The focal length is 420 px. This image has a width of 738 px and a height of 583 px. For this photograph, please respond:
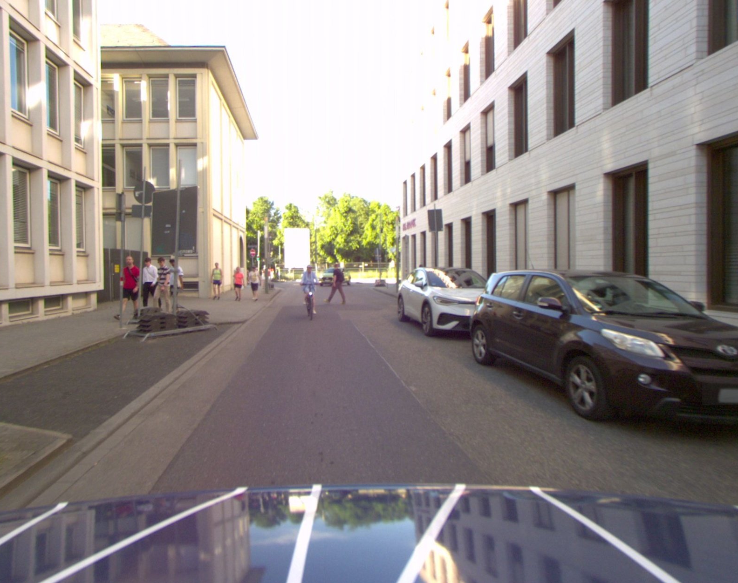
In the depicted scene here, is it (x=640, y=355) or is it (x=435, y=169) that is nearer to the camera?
(x=640, y=355)

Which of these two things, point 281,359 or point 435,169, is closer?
point 281,359

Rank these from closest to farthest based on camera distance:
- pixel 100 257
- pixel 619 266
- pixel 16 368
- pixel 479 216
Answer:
pixel 16 368 → pixel 619 266 → pixel 100 257 → pixel 479 216

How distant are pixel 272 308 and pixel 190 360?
34.6ft

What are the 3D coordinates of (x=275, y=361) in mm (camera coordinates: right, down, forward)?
(-1755, 1281, 7688)

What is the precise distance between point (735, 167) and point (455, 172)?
1315 cm

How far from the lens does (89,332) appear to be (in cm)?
947

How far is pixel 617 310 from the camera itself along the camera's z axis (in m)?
6.16

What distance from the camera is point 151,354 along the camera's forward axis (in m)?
7.89

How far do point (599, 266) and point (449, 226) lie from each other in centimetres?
1192

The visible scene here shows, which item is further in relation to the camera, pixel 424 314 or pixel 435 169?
pixel 435 169

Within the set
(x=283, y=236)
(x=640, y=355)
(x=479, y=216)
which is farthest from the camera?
(x=283, y=236)

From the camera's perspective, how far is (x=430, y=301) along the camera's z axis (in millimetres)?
9591

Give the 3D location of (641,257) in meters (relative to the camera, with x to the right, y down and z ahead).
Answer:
(5.92, -0.77, 10.15)

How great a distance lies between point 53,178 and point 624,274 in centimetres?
1448

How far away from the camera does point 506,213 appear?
15697 mm

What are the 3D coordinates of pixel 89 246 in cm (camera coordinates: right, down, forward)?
(-873, -139, 1218)

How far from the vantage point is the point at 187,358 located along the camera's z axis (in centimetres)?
768

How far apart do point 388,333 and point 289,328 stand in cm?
291

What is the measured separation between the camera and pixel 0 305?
830cm

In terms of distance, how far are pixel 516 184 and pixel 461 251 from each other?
5729mm

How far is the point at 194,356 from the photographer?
315 inches

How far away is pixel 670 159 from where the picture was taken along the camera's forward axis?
349 inches
